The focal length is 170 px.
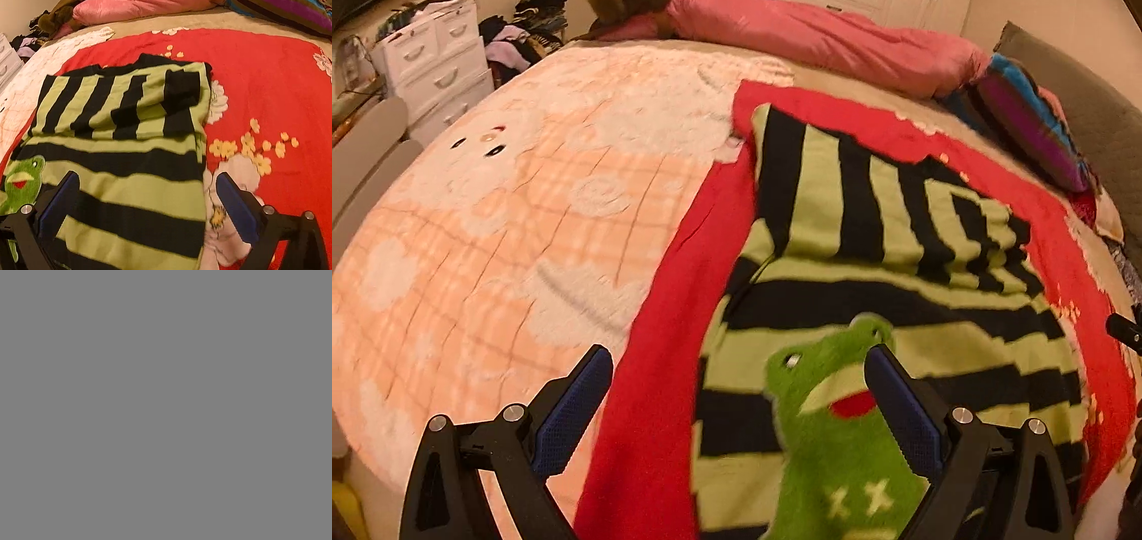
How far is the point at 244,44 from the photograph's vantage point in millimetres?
365

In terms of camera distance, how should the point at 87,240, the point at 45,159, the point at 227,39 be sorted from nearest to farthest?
the point at 87,240 → the point at 45,159 → the point at 227,39

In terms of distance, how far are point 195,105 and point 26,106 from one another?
0.53 meters

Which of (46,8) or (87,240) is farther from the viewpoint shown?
(46,8)

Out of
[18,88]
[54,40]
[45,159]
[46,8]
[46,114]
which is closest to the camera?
[45,159]

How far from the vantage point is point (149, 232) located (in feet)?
0.51

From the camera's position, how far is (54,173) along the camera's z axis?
0.761 ft

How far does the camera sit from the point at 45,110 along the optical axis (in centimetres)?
30.1

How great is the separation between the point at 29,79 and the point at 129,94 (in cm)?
59.6

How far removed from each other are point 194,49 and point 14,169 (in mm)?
484

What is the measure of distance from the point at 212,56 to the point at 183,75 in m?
0.14

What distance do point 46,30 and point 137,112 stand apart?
1081 mm

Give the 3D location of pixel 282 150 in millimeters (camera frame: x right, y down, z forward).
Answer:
(171, 24, 202)

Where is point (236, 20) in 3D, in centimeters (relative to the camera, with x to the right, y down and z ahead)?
(29.1, -43.6, 50.8)

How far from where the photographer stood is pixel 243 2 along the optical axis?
0.48 m

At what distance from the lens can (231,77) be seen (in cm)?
30.3

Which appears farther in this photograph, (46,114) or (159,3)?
(159,3)

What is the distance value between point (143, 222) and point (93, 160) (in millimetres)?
135

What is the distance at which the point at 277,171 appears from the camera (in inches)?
7.37

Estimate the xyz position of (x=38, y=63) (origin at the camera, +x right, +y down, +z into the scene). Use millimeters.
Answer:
(-643, -364, 622)

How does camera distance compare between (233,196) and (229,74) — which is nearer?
(233,196)

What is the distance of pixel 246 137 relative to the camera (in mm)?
224

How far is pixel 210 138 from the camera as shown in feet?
0.79
